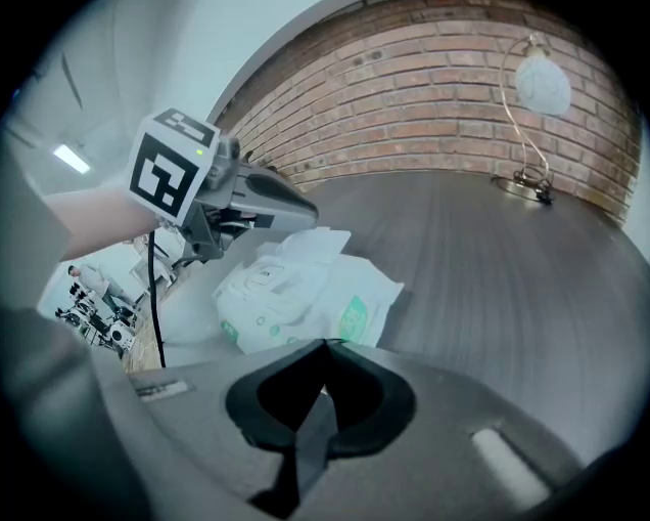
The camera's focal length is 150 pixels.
Tell me how far into the scene the point at column 196, row 189 sits, measured from the camera. roughly 11.2 centimeters
The pack near column 305, row 296 — depth? roughly 13.5 centimeters
Of the point at column 347, row 225 and the point at column 410, row 239, is the latter farther from the camera? no
Is the camera more than 50 centimeters away from the point at column 325, row 205? no
For this image, is the camera closer to the point at column 422, row 188 or not, when compared with the point at column 370, row 245? no
Find the distance between the point at column 375, row 357 and the camera. roughly 7.5 centimeters
Kindly provide the distance between the pack near column 305, row 296 and the point at column 422, row 188. roughly 40.9 centimeters
